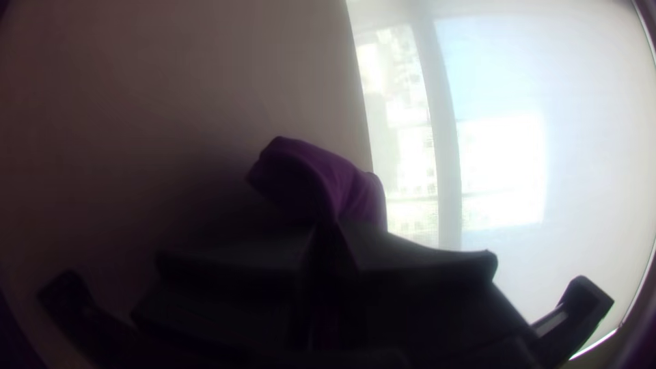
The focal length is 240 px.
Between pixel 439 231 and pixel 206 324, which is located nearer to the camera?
pixel 206 324

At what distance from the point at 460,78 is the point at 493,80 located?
0.258ft

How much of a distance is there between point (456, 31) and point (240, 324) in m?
0.585

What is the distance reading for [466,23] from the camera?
407mm

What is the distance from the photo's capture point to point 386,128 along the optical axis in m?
0.500

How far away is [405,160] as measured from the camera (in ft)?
1.618

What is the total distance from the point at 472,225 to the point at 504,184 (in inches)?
4.64

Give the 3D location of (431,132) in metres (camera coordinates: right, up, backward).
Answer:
(0.220, 0.053, -0.467)

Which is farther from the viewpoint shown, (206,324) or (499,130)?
(499,130)

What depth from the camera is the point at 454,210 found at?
46.1 cm

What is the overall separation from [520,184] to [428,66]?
34.1cm

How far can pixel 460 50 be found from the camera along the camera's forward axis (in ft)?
1.387

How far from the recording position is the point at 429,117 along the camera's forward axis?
18.35 inches

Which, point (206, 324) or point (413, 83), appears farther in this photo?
point (413, 83)

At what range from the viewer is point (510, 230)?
408 millimetres

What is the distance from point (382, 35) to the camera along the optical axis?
1.581 feet

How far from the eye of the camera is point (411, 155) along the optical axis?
0.488 m

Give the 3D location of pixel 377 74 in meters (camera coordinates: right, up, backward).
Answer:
(0.109, 0.183, -0.495)

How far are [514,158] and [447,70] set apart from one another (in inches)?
9.73

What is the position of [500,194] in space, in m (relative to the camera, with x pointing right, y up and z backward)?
(0.383, -0.084, -0.416)

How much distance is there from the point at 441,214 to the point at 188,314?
1.749ft
